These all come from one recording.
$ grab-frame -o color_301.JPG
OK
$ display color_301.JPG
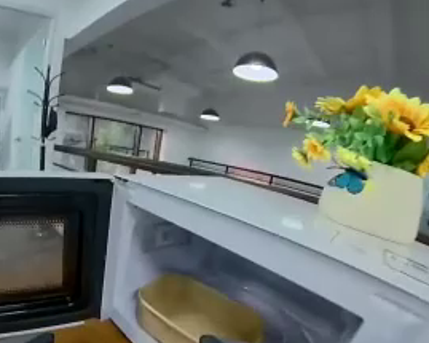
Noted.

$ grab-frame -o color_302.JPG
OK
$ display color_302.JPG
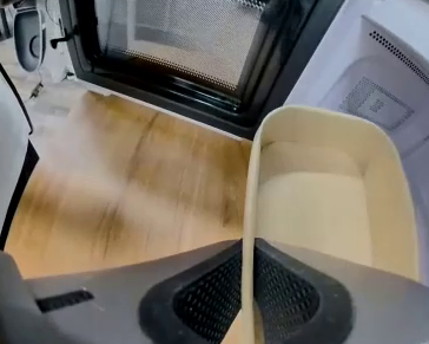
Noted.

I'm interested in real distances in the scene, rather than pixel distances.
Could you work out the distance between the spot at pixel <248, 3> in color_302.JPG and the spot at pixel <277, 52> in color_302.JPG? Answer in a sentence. Measured point to point, the spot at pixel <248, 3> in color_302.JPG and the spot at pixel <277, 52> in color_302.JPG are 55 mm apart.
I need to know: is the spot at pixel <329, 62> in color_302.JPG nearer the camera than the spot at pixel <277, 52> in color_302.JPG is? yep
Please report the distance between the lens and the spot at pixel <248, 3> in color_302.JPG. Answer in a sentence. The photo places the spot at pixel <248, 3> in color_302.JPG at a depth of 119 mm.
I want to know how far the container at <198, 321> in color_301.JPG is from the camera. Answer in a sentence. Measured from the camera, the container at <198, 321> in color_301.JPG is 315 mm away.
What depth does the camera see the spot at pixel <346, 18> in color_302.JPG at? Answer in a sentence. The spot at pixel <346, 18> in color_302.JPG is at a depth of 85 mm.
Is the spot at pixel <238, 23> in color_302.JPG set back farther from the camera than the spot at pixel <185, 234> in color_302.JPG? nope
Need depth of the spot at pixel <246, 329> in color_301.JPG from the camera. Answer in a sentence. In camera coordinates, the spot at pixel <246, 329> in color_301.JPG has a depth of 299 mm.
